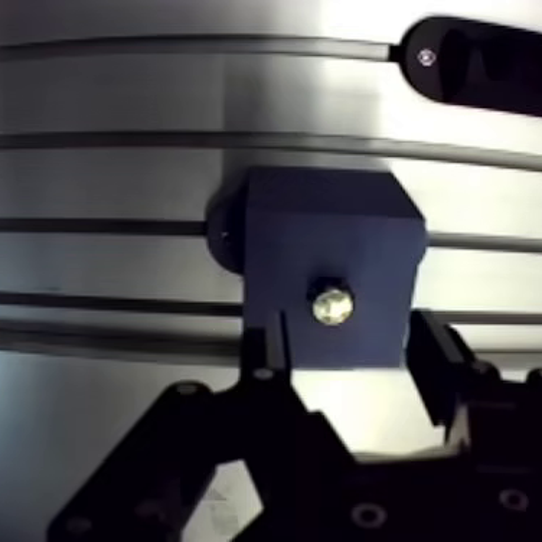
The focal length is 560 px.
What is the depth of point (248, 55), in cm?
25.7
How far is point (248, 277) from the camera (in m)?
0.233
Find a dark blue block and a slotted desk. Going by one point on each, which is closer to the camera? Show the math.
Dark blue block: pixel (329, 229), depth ≈ 22.4 cm
Slotted desk: pixel (5, 188), depth ≈ 29.2 cm
Depths: 22.4 < 29.2
Closer: dark blue block
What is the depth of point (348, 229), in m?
0.223
